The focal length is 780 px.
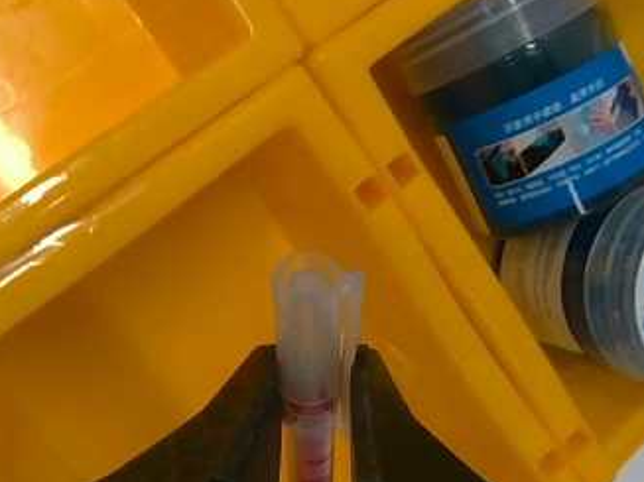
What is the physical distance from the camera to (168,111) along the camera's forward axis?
6.60 inches

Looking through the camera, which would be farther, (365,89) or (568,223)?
(568,223)

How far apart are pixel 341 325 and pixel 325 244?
0.088 meters

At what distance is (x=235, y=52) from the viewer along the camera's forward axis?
17.2 centimetres

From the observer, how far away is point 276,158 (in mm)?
201

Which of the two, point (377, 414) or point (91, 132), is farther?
point (91, 132)

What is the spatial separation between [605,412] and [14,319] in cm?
18.7

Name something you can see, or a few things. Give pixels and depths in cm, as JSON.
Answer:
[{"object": "thin red pen", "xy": [312, 449], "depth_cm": 14.9}]

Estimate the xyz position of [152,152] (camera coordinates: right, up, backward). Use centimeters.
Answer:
(-3.6, 1.9, -16.7)

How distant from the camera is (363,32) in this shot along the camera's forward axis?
180 mm

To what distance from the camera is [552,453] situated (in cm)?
20.2

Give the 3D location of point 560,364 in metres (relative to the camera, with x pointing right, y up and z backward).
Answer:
(0.083, -0.043, -0.265)

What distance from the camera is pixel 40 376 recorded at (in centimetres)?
23.1

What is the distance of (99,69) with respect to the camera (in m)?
0.234

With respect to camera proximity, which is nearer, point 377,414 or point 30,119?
point 377,414

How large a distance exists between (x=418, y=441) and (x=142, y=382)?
6.39 inches

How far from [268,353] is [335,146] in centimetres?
6.0

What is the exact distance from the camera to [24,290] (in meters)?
0.160
